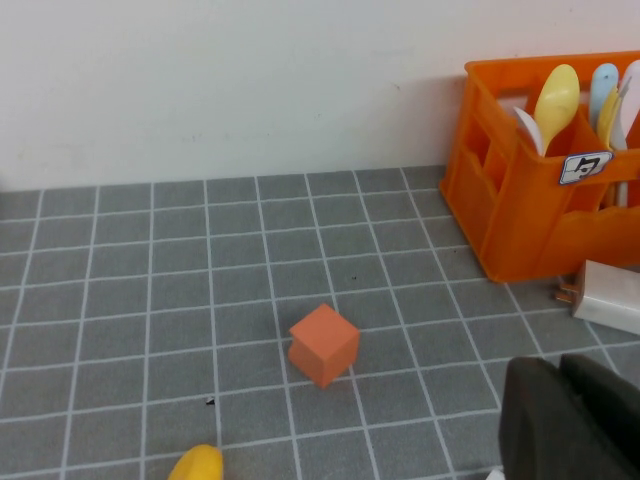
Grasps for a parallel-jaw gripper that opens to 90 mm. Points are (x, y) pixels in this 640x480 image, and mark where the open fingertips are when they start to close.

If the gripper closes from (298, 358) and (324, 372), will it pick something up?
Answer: No

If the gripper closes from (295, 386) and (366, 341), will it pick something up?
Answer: Yes

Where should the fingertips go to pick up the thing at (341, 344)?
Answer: [[267, 355], [377, 356]]

